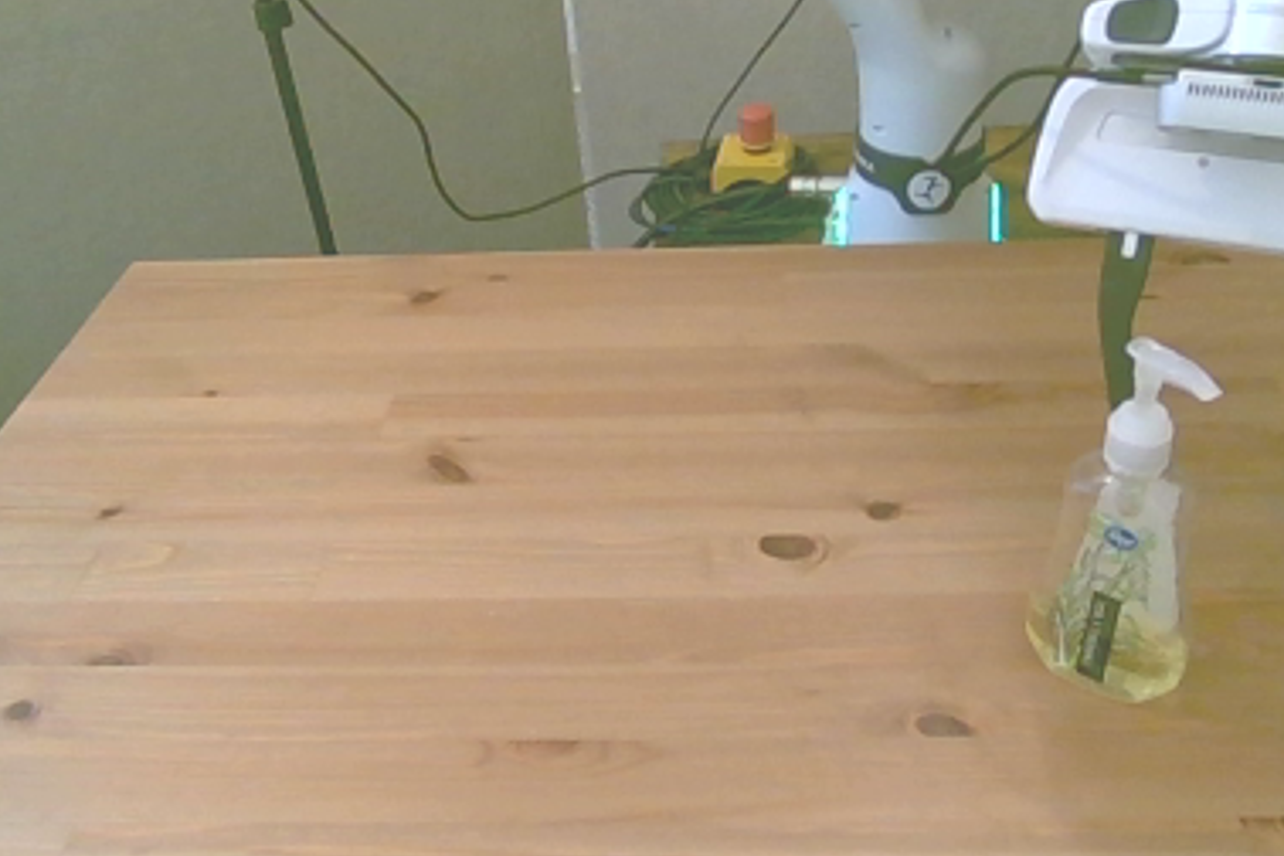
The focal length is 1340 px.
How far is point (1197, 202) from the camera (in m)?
0.609
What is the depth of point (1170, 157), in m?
0.614
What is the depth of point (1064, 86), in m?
0.625
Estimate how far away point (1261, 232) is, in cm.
60.0
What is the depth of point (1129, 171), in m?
0.620
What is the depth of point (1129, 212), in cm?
62.0
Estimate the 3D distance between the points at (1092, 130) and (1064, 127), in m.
0.013
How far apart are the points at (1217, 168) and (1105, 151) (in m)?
0.050
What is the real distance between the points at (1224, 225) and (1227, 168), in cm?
2.6
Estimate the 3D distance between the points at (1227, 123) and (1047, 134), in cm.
8.0
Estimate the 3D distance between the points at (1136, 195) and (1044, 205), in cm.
4.2
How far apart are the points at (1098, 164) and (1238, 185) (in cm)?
6.2
